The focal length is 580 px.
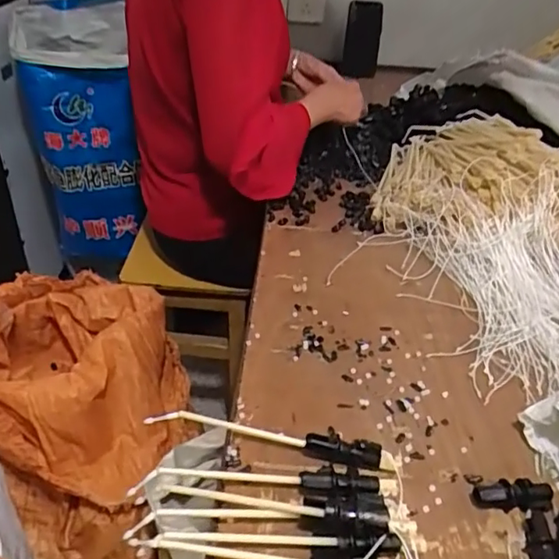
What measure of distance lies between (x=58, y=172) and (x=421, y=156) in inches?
28.78

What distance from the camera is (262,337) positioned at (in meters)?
0.646

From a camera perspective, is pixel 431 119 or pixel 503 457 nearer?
pixel 503 457

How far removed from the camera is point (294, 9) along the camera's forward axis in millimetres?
1419

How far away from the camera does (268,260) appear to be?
2.531 feet

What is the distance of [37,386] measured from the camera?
764mm

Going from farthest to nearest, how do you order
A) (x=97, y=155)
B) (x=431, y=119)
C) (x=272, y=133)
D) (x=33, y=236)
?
(x=33, y=236) > (x=97, y=155) > (x=431, y=119) > (x=272, y=133)

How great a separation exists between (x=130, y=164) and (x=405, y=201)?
2.112ft

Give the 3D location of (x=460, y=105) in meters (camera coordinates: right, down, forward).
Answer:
(0.336, -0.323, 1.087)

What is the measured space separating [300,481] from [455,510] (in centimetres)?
13.4

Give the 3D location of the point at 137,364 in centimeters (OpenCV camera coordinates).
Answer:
(-20.5, 12.3, 84.1)

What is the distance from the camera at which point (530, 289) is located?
73.5cm

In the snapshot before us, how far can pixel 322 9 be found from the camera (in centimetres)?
143.8

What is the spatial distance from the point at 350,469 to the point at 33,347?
72.6 centimetres

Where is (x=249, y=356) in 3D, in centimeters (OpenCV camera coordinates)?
(-3.2, 8.3, 63.0)

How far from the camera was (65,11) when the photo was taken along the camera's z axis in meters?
1.287

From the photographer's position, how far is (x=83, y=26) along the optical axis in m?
1.316

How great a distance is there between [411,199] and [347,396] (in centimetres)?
37.3

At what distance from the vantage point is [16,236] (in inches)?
58.42

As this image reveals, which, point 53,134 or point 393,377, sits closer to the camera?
point 393,377

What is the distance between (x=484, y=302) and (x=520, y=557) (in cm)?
31.7

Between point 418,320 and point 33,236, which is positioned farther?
point 33,236

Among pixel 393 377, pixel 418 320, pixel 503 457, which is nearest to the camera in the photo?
pixel 503 457
